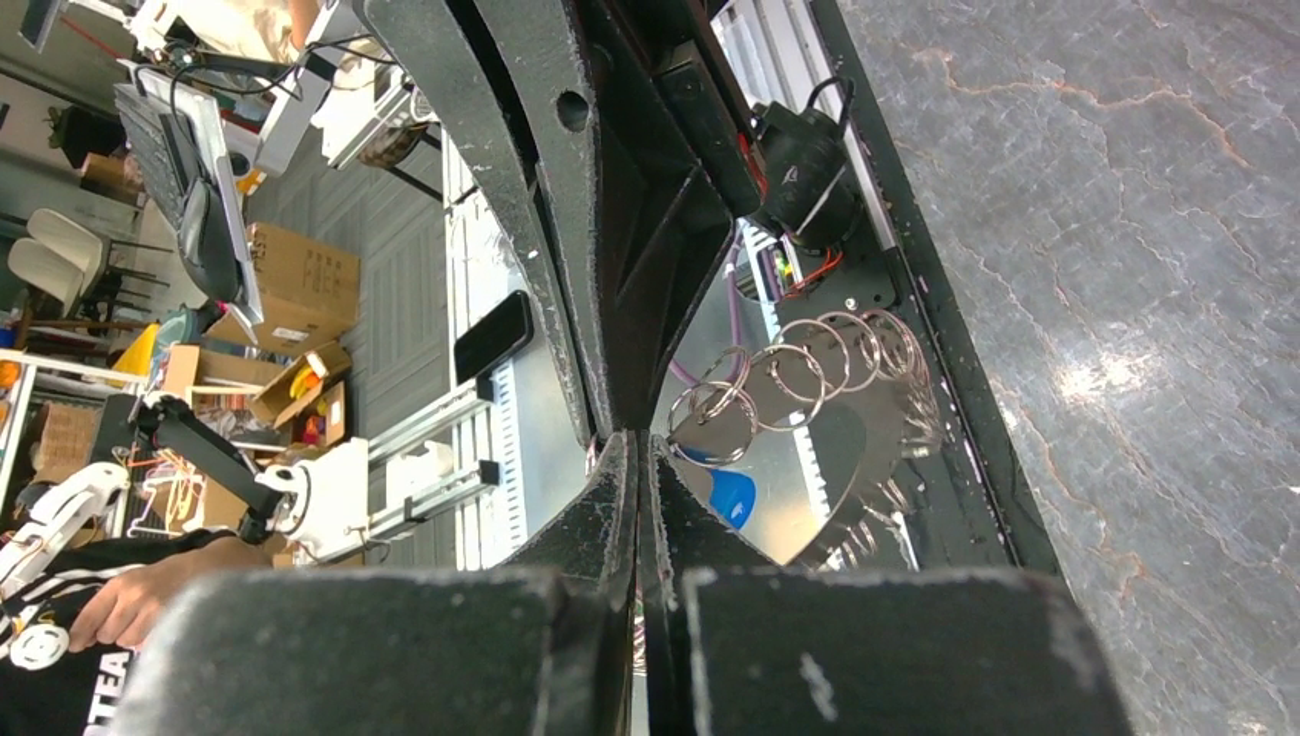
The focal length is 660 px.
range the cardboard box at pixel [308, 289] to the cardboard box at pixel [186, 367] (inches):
23.6
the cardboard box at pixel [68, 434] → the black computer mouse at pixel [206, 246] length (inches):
124.8
